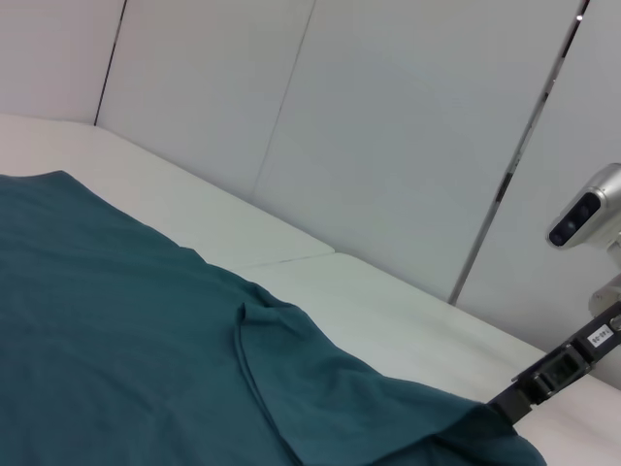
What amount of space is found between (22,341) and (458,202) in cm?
62.3

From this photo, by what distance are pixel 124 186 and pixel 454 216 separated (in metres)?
0.47

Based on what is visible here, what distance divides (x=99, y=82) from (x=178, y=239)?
1.816ft

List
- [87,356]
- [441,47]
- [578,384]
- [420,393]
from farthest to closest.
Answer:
1. [441,47]
2. [578,384]
3. [420,393]
4. [87,356]

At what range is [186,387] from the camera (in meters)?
0.41

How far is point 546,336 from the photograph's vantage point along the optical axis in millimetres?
810

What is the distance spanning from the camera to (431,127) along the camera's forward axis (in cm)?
86.6

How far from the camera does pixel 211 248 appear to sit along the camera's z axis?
0.73 m

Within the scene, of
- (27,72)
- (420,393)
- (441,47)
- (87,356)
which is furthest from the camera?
(27,72)

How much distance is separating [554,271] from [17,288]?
0.65 meters

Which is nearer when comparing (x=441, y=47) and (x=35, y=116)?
(x=441, y=47)

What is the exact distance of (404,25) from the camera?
0.88 m

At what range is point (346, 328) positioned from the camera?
0.63 metres

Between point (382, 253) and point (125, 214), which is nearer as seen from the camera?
point (125, 214)

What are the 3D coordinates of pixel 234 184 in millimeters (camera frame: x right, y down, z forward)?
(-122, -92, 1030)

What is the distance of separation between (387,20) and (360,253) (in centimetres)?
35.2

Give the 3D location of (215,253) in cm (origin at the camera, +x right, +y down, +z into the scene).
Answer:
(-10.7, 2.0, 71.2)

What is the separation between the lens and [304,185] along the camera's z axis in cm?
96.8

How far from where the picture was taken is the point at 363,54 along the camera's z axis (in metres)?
0.91

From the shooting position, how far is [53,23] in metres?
1.00

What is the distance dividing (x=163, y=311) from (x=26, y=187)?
11.10 inches

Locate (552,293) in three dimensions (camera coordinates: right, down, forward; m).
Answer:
(0.335, 0.076, 0.806)

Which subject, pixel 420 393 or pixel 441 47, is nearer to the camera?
pixel 420 393
